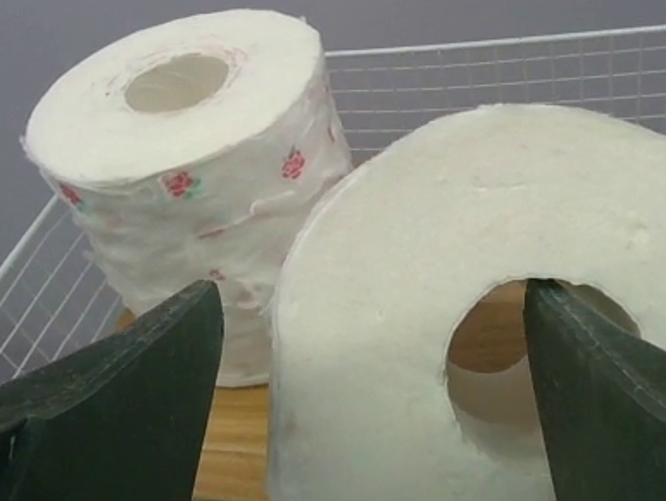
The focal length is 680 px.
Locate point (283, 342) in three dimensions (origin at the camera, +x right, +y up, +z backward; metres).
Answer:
(-0.010, -0.019, -0.141)

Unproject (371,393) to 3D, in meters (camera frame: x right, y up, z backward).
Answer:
(0.008, -0.028, -0.136)

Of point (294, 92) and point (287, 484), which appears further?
point (294, 92)

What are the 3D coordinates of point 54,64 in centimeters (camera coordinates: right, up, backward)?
(-18.0, 12.1, -44.9)

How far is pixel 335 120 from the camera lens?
0.824 ft

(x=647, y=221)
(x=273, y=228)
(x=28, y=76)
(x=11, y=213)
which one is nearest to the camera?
(x=647, y=221)

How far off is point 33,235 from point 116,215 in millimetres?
80

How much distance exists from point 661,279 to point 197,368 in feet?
0.299

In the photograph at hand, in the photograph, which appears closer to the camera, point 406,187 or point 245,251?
point 406,187

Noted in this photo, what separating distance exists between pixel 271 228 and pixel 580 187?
0.424 feet

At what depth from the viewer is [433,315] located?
13.4cm

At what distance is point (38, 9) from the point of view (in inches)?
16.73

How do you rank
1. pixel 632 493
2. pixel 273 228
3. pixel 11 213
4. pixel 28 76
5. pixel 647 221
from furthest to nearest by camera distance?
pixel 11 213 → pixel 28 76 → pixel 273 228 → pixel 647 221 → pixel 632 493

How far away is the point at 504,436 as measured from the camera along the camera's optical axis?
0.143 metres

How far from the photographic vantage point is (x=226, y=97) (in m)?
0.232

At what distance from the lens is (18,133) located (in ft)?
1.580

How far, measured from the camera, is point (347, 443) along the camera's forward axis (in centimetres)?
13.8

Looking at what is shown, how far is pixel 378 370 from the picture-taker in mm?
136

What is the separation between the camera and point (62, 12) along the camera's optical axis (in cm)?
42.7

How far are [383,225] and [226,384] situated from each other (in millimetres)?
173

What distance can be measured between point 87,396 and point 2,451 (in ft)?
0.060

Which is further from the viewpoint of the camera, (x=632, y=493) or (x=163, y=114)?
(x=163, y=114)
